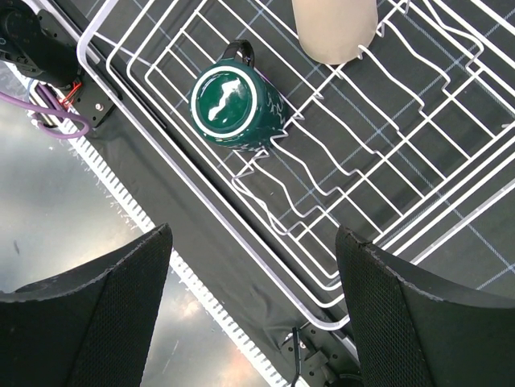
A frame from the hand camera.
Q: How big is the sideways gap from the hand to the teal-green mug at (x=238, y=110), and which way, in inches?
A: I'd say 0.7 inches to the left.
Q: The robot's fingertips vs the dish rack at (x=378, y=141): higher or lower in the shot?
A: The robot's fingertips are lower in the shot.
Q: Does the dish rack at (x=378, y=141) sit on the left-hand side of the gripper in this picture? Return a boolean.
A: False
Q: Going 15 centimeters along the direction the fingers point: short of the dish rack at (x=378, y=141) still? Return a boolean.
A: True
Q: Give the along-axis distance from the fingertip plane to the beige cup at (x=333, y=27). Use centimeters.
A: The beige cup at (x=333, y=27): 21.0 centimeters.
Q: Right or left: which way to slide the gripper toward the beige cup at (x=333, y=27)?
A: Confirmed: right.
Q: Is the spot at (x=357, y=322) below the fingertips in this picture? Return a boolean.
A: True.
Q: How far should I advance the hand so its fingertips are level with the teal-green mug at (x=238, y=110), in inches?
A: Looks like 6.8 inches.
